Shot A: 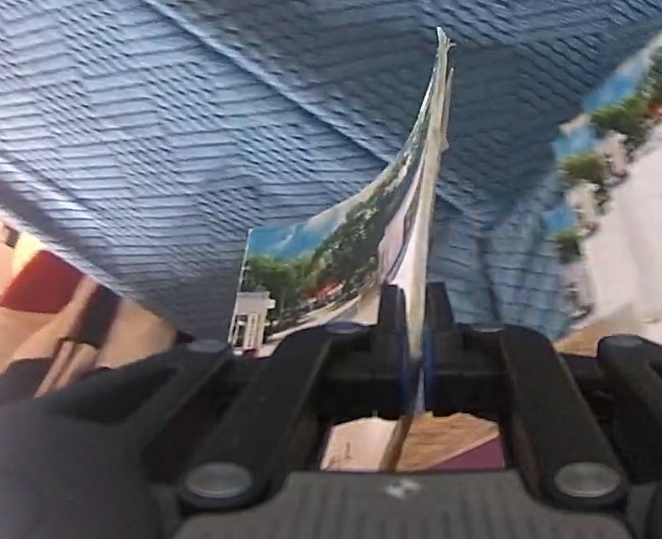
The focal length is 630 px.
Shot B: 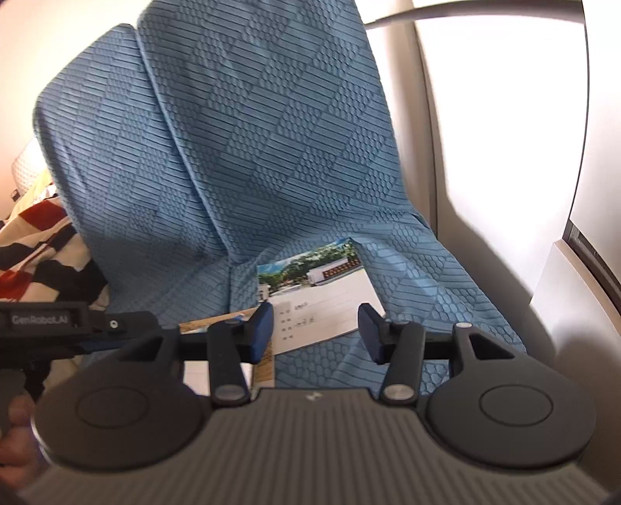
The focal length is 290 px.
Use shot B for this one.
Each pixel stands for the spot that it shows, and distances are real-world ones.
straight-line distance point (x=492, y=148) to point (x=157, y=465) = 40.3 centimeters
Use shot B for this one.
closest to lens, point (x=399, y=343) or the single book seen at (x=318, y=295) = point (x=399, y=343)
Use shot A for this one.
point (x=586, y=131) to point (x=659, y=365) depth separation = 29.8 centimeters
